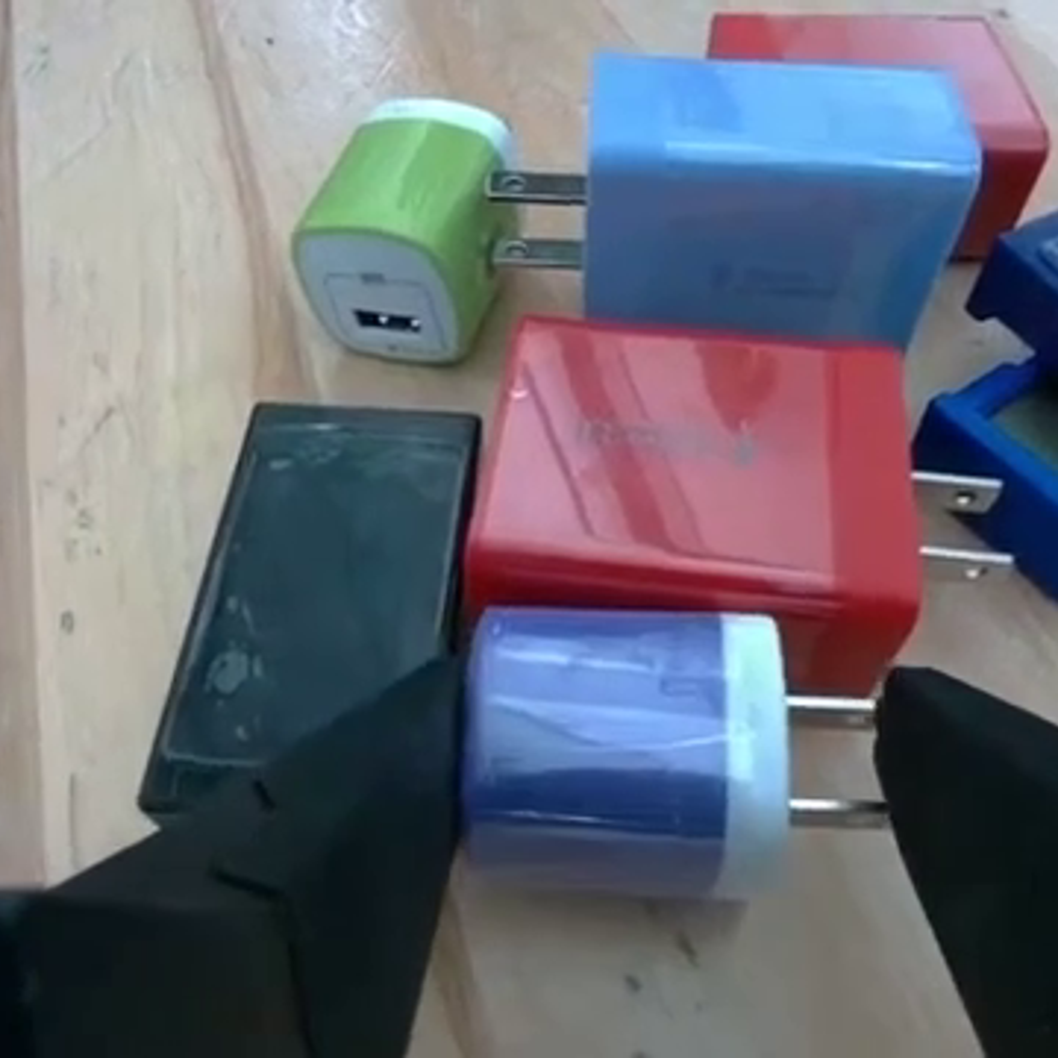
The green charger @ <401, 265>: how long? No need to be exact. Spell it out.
Two inches
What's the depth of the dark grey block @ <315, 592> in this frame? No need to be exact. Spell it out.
Five inches
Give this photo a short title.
Colourful Chargers on a Table
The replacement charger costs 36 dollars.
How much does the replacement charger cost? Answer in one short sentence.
The replacement charger costs 36 dollars.
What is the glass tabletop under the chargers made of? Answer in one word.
Wood
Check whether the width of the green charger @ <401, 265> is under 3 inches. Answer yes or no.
Yes
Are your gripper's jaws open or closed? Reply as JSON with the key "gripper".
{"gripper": "open"}
